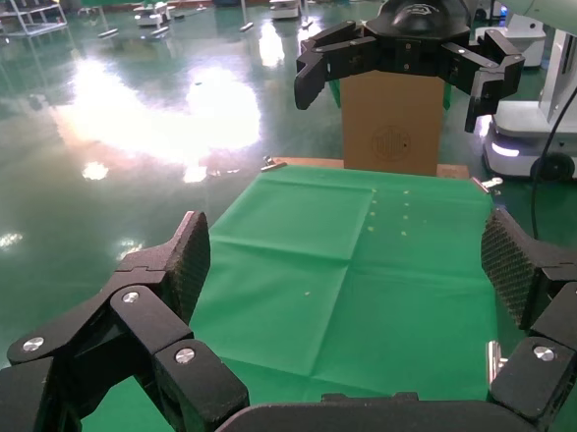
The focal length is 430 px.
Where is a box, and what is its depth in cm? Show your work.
Pixel: (390, 102)
Edge pixels: (342, 118), (442, 126)
Size in the image = sqrt((442 - 342)**2 + (126 - 118)**2) = 100 px
Actual size ~ 39.5 cm
Distance = focal length * actual size / size in the image = 430 * 39.5 / 100 = 169.8 cm
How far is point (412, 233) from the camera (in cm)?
90.1
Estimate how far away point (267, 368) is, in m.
0.63
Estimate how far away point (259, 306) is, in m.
0.73
